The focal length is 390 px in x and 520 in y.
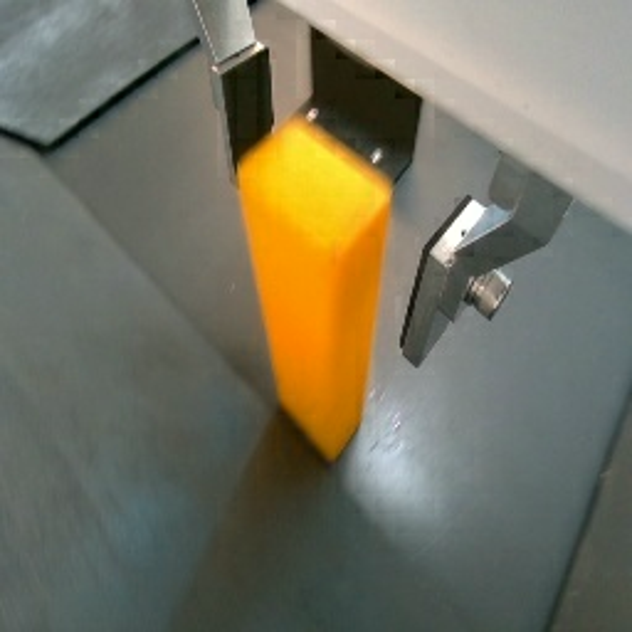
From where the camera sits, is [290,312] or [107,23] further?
[107,23]

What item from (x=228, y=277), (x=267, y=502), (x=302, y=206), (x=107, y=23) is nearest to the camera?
(x=302, y=206)

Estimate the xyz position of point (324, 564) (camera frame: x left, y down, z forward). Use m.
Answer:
(-0.007, 0.088, 0.182)

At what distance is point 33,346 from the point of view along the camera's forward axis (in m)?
0.192

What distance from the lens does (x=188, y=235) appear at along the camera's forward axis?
13.03 inches

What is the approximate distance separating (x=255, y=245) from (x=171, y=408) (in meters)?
0.094

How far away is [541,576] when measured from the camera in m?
0.211

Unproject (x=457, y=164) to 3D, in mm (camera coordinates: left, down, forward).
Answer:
(-137, -105, 352)

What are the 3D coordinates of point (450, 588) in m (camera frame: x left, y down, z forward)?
(-0.078, 0.113, 0.211)

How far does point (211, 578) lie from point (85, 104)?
1.316ft

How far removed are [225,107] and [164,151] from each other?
272mm

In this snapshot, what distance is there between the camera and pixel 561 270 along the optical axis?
297 millimetres

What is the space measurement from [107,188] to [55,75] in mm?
120

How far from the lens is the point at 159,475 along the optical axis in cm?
17.3

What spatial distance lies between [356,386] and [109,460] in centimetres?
12.0

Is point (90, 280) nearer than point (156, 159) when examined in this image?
Yes

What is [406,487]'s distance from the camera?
235mm

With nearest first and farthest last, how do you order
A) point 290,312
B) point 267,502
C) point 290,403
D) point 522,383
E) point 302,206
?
1. point 302,206
2. point 290,312
3. point 267,502
4. point 290,403
5. point 522,383

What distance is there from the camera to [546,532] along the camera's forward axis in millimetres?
221

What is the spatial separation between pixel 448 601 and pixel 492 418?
0.296ft

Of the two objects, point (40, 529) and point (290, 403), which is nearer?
point (40, 529)

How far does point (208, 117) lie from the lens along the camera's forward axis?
40.0 cm

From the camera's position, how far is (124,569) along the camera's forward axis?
13.8 cm
